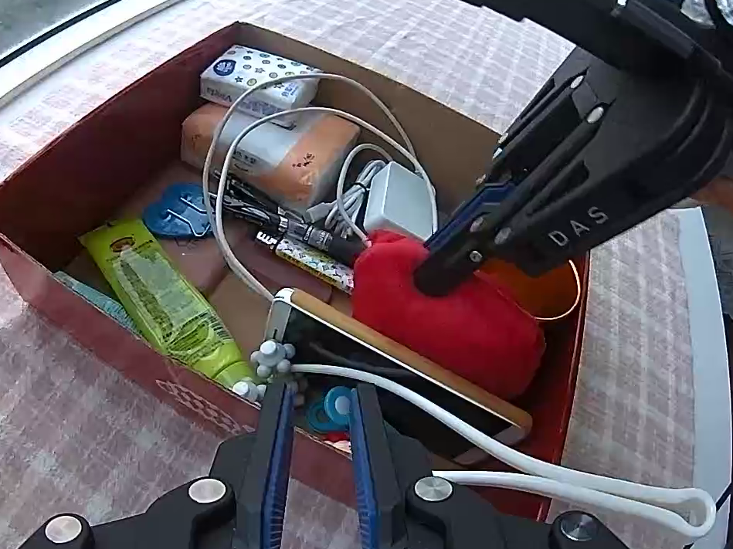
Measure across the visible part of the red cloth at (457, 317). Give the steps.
Physical span ≈ 10.2 cm
Endpoints: (355, 261), (541, 363)
Apparent span = √((541 - 355)² + (363 - 261)²) = 212 px
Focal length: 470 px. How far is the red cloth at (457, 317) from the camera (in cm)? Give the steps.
Distance from the camera = focal length · physical span / apparent span = 470 · 10.2 / 212 = 22.6 cm
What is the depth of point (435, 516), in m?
0.07
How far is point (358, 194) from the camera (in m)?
0.34
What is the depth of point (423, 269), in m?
0.21
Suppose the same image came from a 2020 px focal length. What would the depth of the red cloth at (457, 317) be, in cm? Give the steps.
Distance from the camera = focal length · physical span / apparent span = 2020 · 10.2 / 212 = 97.2 cm
